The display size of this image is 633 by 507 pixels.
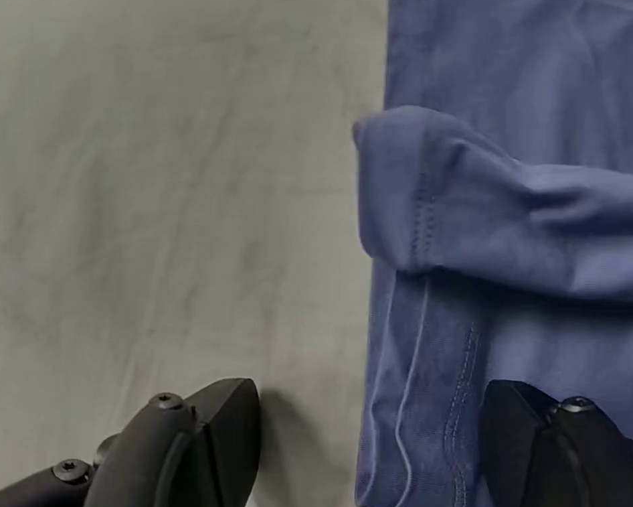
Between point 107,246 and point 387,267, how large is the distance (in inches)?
4.24

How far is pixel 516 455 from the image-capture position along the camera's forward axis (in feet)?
0.256

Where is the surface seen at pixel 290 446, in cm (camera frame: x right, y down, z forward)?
(-0.9, 5.6, 10.3)

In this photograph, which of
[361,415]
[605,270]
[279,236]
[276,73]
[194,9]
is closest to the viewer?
[605,270]

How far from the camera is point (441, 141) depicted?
0.078m

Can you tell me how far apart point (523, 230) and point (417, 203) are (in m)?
0.028

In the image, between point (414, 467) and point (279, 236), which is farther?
point (279, 236)

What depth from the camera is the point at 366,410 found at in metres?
0.101

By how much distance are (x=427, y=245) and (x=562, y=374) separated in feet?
0.219

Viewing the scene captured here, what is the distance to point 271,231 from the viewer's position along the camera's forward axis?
0.415 ft

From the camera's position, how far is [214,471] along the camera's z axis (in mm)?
83

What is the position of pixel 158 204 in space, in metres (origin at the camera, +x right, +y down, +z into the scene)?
(-0.062, -0.018, 0.140)

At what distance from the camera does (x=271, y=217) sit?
0.128 m

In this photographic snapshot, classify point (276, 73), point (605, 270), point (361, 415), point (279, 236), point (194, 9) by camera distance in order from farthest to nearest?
1. point (194, 9)
2. point (276, 73)
3. point (279, 236)
4. point (361, 415)
5. point (605, 270)

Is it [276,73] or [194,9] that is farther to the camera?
[194,9]

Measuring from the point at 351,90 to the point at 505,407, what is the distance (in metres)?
0.125

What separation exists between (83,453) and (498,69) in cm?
21.6

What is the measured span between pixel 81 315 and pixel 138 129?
84mm

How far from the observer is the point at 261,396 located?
109 mm

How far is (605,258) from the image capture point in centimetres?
8.2

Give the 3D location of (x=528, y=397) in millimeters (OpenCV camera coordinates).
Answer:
(55, 40, 86)

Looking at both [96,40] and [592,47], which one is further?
[96,40]

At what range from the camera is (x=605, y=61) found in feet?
0.388
